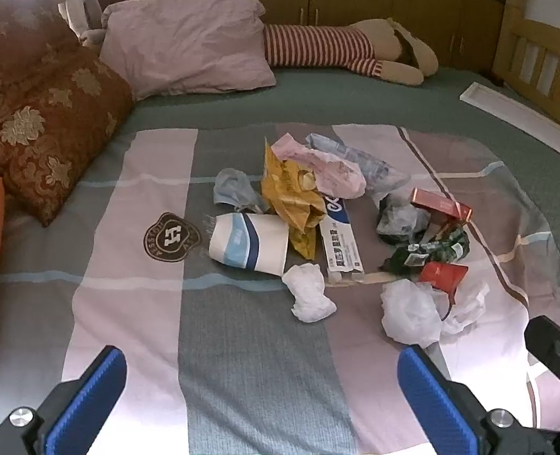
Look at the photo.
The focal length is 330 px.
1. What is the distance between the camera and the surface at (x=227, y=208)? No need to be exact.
46 cm
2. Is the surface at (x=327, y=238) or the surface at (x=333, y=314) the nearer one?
The surface at (x=333, y=314)
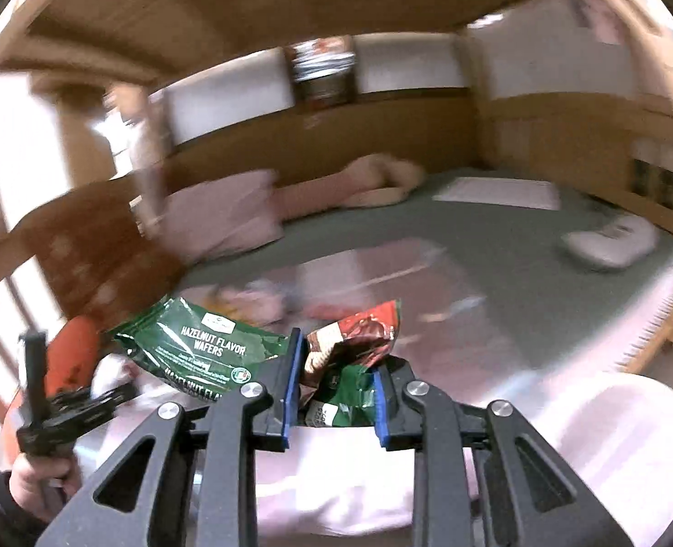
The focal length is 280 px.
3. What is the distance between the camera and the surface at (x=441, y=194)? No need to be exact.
112 cm
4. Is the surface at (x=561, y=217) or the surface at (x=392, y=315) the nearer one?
The surface at (x=392, y=315)
